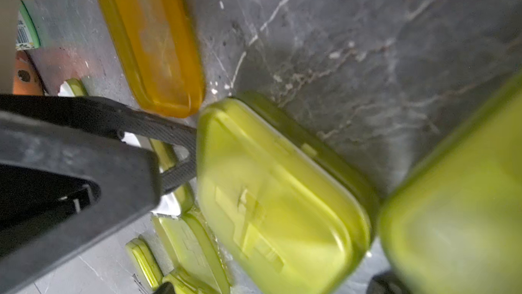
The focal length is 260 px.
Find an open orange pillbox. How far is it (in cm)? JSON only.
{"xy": [150, 27], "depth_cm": 13.2}
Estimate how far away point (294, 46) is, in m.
0.08
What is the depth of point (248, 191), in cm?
9.2
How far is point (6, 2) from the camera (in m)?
0.10
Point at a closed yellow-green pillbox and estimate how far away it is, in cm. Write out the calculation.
Pixel: (282, 203)
Opposite edges: (199, 116), (351, 273)
Apparent span = √((351 - 199)² + (273 - 116)²) = 219 px
Actual span ≈ 7.3 cm
Distance = focal length · actual span / apparent span = 260 · 7.3 / 219 = 8.7 cm
